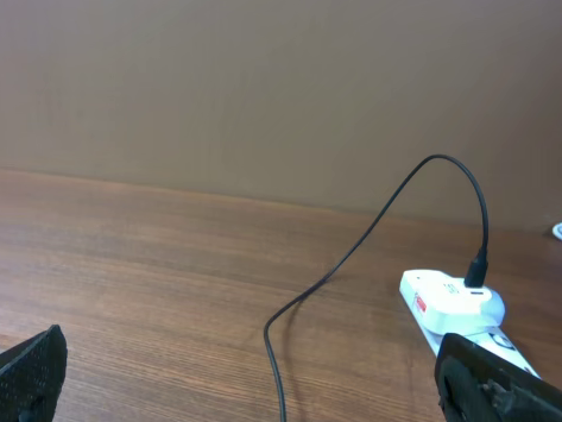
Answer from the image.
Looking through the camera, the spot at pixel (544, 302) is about 44.6cm away.
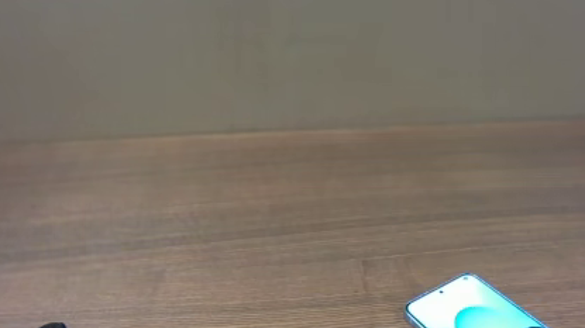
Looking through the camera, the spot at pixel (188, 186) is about 50.1cm away.
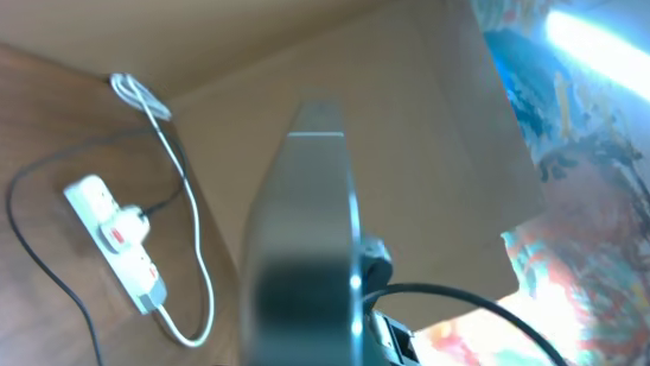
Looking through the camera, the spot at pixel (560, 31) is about 216.4cm away.
